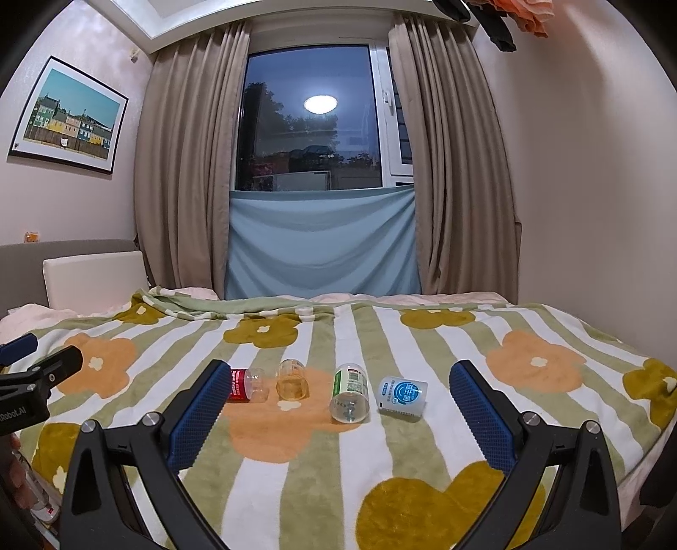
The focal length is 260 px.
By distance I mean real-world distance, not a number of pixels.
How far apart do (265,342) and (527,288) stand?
1.270 meters

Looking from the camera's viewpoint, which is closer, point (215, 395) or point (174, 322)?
point (215, 395)

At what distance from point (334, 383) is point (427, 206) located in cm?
108.6

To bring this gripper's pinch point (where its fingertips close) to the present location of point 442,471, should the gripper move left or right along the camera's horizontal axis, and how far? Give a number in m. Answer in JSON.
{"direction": "right", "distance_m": 0.132}

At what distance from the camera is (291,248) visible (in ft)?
4.500

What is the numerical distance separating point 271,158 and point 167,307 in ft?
3.322

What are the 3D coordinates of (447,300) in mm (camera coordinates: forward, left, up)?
(1127, -499, -51)

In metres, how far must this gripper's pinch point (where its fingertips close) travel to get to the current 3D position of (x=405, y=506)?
0.238

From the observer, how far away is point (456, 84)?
107.5 cm

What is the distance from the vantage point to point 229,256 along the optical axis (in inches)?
53.51

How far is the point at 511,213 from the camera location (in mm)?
1150

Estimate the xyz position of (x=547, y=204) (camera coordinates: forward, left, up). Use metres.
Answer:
(0.885, -0.975, 0.397)

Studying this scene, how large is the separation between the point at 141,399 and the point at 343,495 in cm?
43.7

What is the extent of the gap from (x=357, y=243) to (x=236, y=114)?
3.360ft

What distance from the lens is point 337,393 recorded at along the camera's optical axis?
37.5 cm

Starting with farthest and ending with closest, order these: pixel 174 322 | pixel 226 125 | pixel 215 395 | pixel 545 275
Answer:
pixel 226 125
pixel 545 275
pixel 174 322
pixel 215 395

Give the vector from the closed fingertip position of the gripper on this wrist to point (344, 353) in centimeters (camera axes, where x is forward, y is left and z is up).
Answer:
(51.7, -1.3, -12.6)

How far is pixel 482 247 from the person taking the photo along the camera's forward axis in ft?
4.161

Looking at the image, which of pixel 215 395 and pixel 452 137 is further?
pixel 452 137

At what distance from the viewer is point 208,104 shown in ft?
3.339

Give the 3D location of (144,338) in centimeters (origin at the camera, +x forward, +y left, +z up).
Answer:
(63.1, 59.8, -15.2)

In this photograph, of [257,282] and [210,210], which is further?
[257,282]

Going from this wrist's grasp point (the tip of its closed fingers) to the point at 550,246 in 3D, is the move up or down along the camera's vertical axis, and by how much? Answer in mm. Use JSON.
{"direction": "up", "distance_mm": 237}

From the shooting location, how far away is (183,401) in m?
0.074

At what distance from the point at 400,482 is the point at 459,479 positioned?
7.8cm

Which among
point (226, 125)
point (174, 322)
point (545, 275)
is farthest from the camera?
point (226, 125)

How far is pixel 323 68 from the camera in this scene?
126.3 cm
